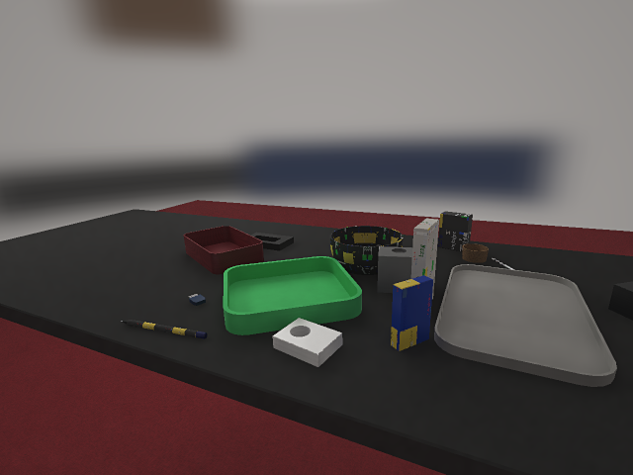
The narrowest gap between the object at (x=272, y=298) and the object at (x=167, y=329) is 1 inch.
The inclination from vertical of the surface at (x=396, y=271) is 0°.
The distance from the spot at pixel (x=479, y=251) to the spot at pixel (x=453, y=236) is 3 inches.
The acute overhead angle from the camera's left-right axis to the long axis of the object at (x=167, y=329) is 18°.
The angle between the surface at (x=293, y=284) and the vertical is 90°.
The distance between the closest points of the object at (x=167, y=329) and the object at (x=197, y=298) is 3 inches.
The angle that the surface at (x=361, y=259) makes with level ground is 81°.
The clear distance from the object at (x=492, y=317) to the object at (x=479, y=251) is 2 inches.
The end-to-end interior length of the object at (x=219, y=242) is 7 inches.
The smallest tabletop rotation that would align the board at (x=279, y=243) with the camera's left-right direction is 26°.
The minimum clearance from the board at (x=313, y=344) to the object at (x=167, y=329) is 4 inches.
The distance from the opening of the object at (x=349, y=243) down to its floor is 2 inches.
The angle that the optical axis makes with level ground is 17°.
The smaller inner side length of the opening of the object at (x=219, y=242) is 4 inches.
